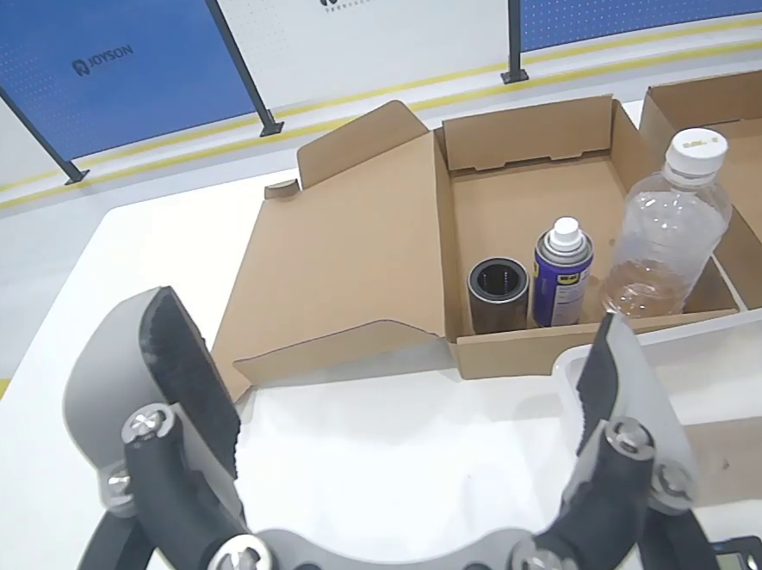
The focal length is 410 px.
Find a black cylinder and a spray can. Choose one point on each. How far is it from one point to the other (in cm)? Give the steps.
Black cylinder: pixel (498, 283), depth ≈ 36.6 cm
Spray can: pixel (562, 254), depth ≈ 31.2 cm
Difference across the image ≈ 4.1 cm
Depth difference = 36.6 − 31.2 = 5.4 cm
Distance = √(difference across the image² + depth difference²) = √(4.1² + 5.4²) = 6.8 cm
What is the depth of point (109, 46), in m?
2.185
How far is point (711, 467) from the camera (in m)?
0.289
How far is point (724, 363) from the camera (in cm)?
29.5
